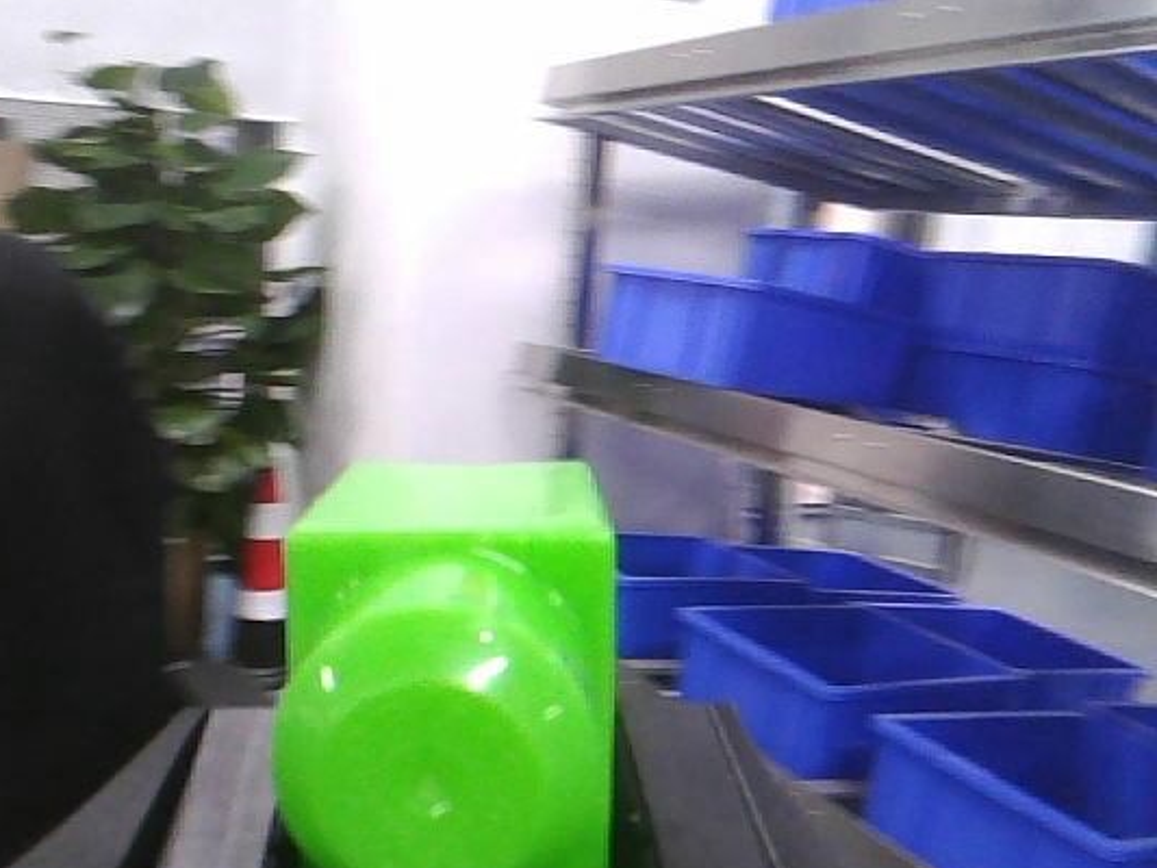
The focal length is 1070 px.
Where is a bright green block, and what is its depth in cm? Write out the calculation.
Pixel: (454, 734)
Edges: (276, 750), (613, 750)
Span in the image = 613 - 276 = 337 px
True span ≈ 2.7 cm
Distance = focal length × true span / span in the image = 1070 × 2.7 / 337 = 8.6 cm
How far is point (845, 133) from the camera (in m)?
1.875
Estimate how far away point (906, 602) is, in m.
2.286
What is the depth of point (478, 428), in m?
2.344
